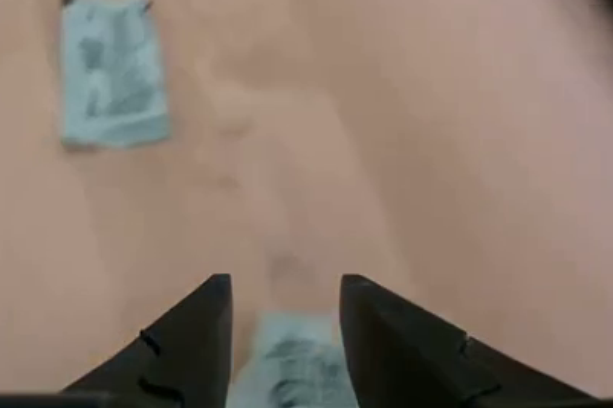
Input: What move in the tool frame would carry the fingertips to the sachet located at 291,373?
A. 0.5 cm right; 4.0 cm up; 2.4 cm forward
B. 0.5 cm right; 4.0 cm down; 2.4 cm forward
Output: B.
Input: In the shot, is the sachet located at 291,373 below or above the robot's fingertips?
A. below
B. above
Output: A.
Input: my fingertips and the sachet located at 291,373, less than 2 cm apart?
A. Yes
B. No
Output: B.
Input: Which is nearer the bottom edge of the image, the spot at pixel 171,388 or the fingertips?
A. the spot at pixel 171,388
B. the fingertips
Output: A.
